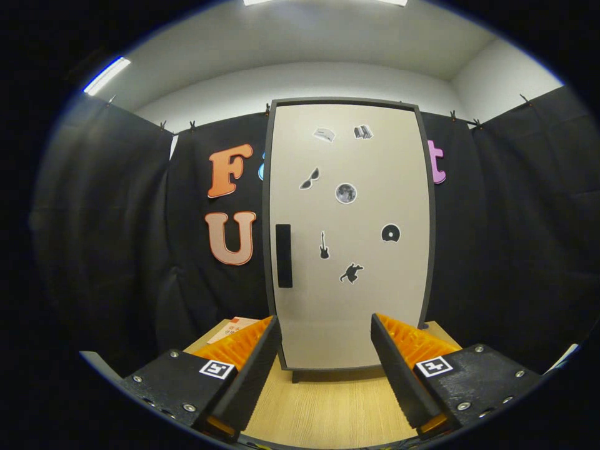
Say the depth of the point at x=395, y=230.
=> I'd estimate 413 mm.
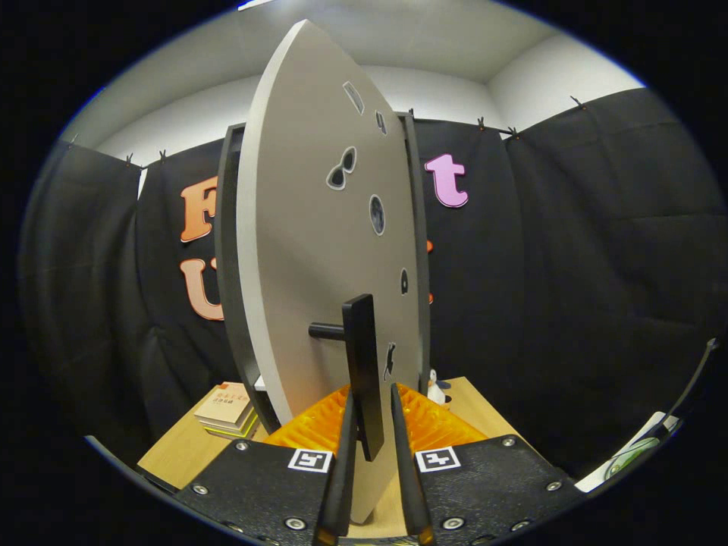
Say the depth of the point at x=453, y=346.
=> I'd estimate 936 mm.
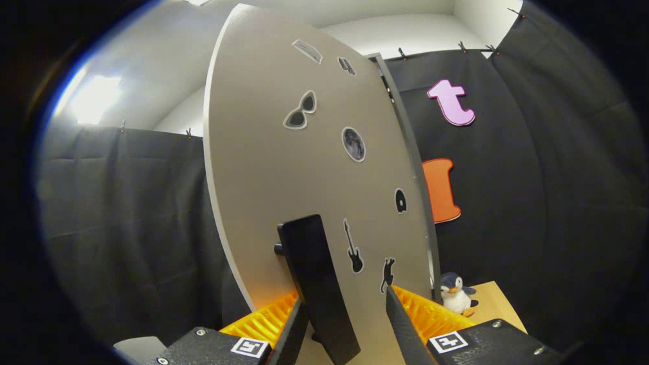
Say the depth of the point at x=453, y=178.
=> I'd estimate 755 mm.
